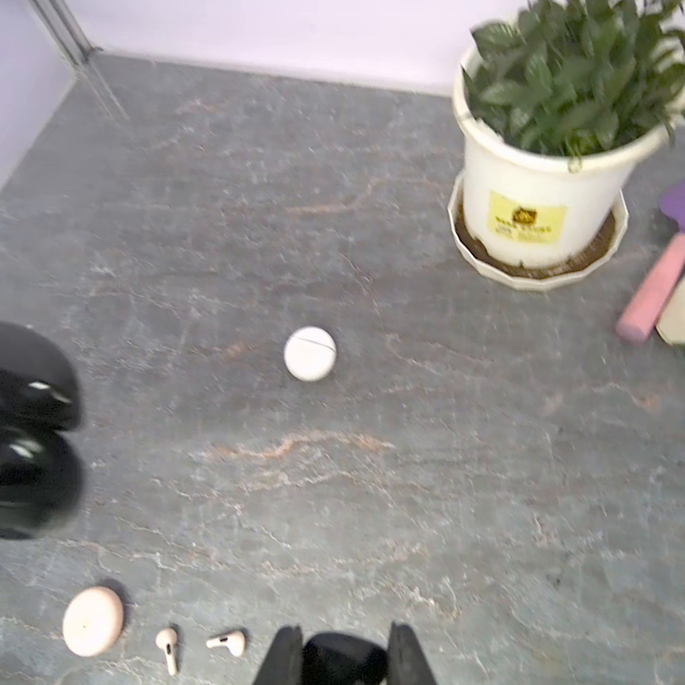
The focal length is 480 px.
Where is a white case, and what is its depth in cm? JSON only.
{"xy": [309, 354], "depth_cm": 46.2}
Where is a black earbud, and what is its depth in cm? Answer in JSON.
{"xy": [338, 683], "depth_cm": 9.5}
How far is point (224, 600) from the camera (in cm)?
40.5
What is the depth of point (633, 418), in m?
0.408
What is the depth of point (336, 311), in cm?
49.1
